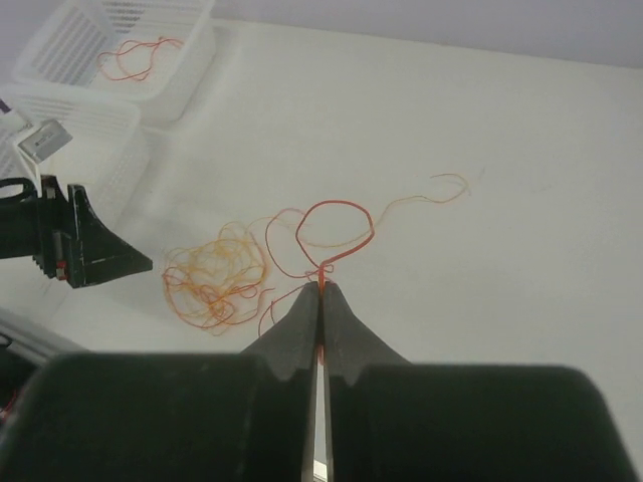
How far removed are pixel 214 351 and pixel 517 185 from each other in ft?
1.690

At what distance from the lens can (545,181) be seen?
59.1cm

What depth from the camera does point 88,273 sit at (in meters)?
0.382

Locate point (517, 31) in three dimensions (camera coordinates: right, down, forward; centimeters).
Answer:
(32.2, -34.6, 64.5)

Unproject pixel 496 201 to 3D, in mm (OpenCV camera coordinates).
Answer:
(261, -60, 589)

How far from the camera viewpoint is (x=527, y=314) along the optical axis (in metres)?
0.516

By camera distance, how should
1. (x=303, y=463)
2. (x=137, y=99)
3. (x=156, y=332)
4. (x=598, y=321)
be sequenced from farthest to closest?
(x=137, y=99)
(x=156, y=332)
(x=598, y=321)
(x=303, y=463)

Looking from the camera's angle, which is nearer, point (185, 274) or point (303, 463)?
point (303, 463)

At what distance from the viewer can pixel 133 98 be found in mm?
636

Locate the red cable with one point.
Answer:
[337,204]

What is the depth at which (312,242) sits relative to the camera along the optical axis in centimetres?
60.0

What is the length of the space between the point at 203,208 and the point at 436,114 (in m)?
0.425

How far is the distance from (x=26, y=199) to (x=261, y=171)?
0.359m

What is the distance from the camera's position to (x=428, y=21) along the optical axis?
0.686m

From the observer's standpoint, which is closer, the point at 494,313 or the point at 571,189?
the point at 494,313

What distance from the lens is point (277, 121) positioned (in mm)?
708

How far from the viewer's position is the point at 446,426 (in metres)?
0.029

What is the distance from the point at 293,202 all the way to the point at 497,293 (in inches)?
13.11
